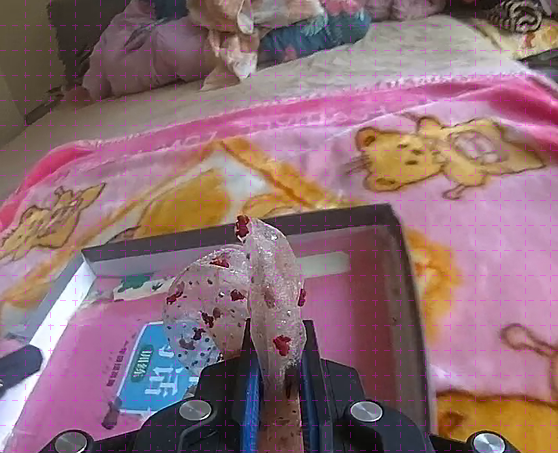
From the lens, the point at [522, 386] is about 19 cm away.
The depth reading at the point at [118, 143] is 76 cm.
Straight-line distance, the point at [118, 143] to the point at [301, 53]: 61 cm.
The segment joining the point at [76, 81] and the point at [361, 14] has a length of 178 cm.
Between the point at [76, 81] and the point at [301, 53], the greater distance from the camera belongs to the point at [76, 81].
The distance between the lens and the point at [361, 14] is 105 cm.
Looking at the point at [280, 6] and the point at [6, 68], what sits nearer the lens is the point at [280, 6].
